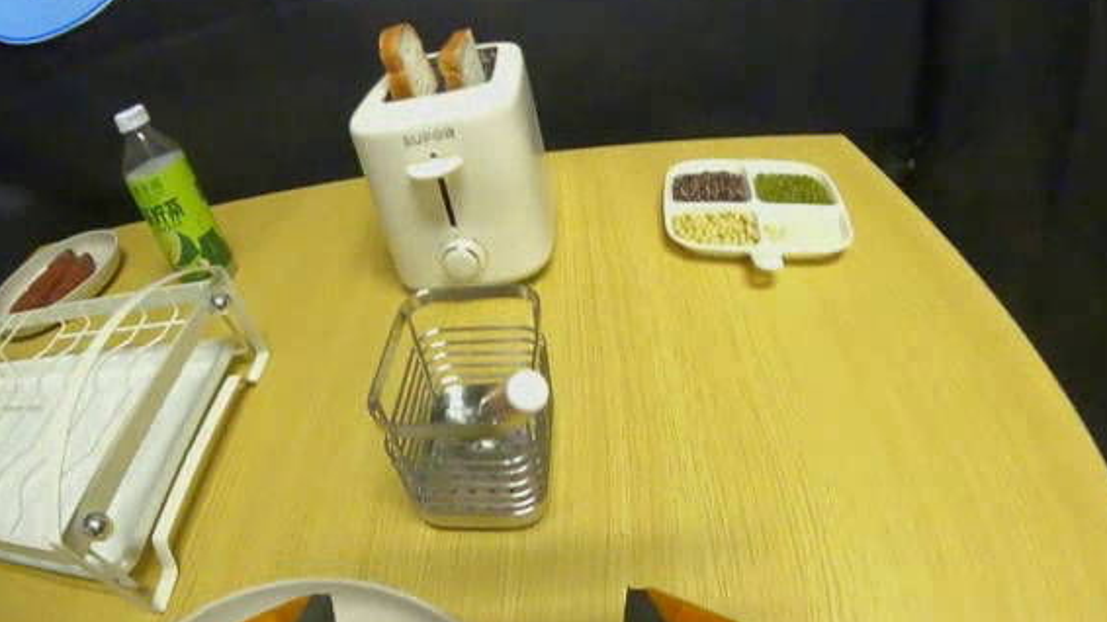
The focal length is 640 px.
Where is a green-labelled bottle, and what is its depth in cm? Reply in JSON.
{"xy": [163, 186], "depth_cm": 49.9}
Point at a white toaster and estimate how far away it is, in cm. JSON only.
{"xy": [450, 147], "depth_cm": 39.6}
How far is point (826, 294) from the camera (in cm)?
40.5
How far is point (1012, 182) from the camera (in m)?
0.623
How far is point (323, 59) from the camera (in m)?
0.678
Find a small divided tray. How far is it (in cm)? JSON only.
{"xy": [753, 210], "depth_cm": 45.8}
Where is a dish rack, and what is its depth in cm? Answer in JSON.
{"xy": [34, 441], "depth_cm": 44.0}
